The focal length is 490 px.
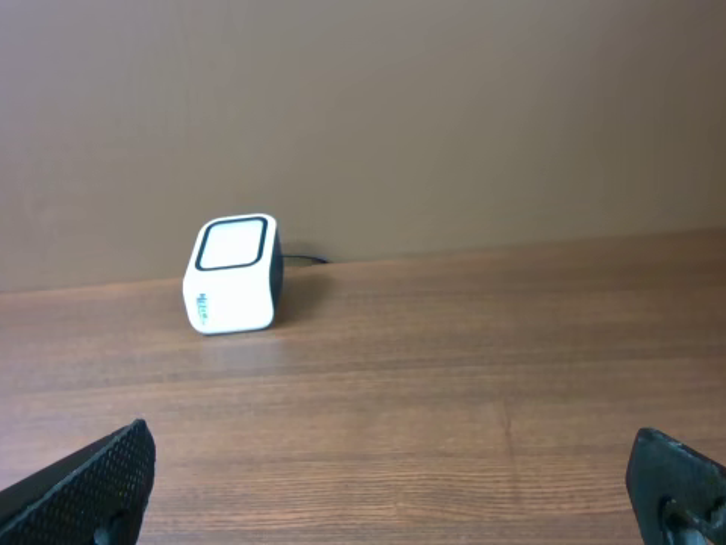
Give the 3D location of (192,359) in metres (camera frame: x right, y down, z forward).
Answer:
(-0.164, 0.084, 0.484)

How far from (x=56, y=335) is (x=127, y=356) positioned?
12.4cm

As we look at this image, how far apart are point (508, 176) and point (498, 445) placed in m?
0.352

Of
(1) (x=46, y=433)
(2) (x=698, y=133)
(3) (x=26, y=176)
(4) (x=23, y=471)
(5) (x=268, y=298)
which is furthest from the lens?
(3) (x=26, y=176)

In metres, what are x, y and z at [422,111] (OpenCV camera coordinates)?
(0.069, -0.184, 0.556)

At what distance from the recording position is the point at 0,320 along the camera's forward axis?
62.2 cm

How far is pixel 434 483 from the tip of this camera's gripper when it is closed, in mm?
243

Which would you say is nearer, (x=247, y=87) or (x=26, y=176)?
(x=247, y=87)

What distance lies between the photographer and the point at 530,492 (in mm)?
295

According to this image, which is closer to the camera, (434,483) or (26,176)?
(434,483)

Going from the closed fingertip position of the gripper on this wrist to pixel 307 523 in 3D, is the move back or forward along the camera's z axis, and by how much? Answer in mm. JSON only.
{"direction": "forward", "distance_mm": 205}

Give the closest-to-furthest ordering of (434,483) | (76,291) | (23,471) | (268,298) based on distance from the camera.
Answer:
(434,483), (23,471), (268,298), (76,291)

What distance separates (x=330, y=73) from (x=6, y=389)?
45.2cm

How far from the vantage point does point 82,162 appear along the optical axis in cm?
61.3

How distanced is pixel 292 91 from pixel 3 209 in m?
0.409

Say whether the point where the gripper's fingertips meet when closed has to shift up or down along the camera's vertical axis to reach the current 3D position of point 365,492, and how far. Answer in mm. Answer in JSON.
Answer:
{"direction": "down", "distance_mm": 106}

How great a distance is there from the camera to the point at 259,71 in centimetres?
55.0

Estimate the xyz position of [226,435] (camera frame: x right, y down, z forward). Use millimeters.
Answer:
(-104, 124, 382)

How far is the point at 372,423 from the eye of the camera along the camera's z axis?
370 millimetres

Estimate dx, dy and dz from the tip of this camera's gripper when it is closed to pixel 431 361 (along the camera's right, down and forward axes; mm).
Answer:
(55, 43, 334)

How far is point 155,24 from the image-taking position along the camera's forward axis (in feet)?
1.759

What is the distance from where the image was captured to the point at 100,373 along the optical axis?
0.485 m

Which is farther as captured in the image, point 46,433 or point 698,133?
point 698,133

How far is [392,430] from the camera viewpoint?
1.178ft

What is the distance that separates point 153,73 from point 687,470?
617 mm

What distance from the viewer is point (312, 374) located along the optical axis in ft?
1.426

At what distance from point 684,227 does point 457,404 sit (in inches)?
16.88
